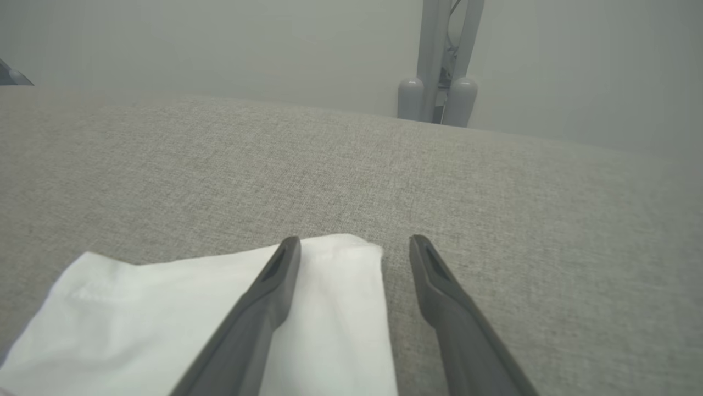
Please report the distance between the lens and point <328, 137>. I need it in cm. about 17.7 centimetres
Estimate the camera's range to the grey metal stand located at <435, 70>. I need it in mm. about 390 millimetres
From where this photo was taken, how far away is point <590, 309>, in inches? about 3.7 inches
